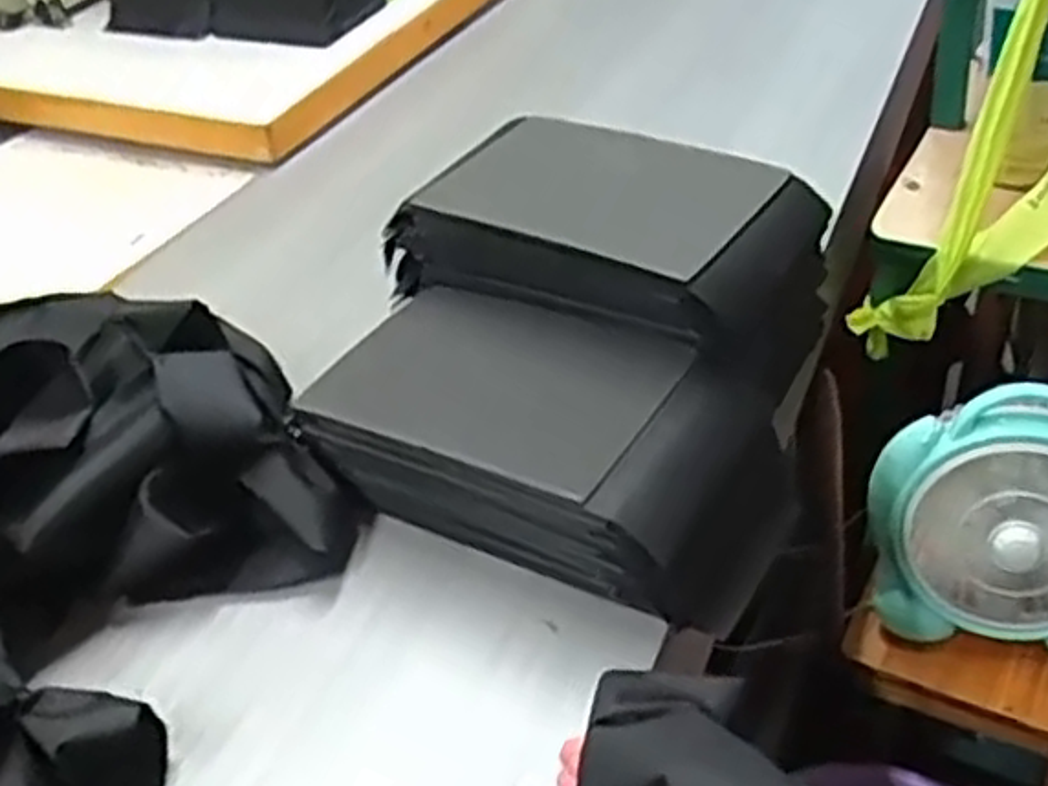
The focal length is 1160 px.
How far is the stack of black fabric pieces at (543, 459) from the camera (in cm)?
74.7
